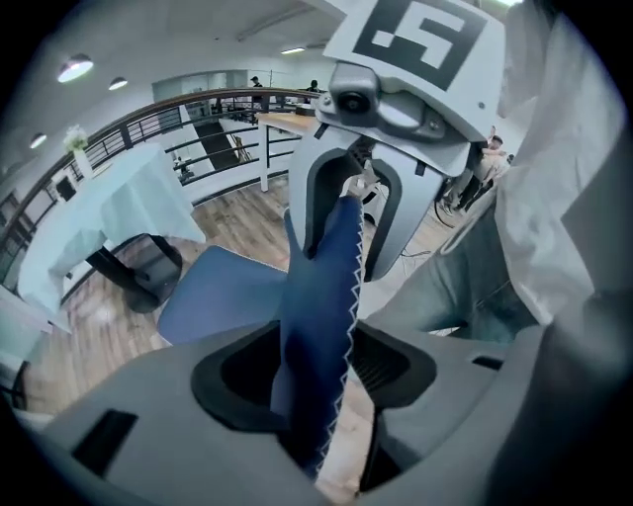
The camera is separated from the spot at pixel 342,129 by 88 mm.
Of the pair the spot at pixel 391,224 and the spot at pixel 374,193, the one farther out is the spot at pixel 374,193.
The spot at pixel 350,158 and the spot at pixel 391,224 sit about 59 mm from each other.
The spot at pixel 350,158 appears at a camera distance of 101 mm.
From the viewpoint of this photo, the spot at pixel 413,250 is 1304 mm away.
